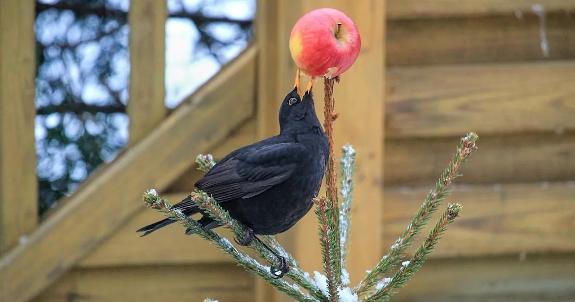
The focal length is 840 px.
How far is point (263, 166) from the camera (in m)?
0.981
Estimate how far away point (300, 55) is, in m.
0.811
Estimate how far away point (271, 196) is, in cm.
97.4
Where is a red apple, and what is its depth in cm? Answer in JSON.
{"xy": [324, 43], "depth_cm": 80.0}
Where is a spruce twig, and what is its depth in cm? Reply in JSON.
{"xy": [331, 191], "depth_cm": 86.4}
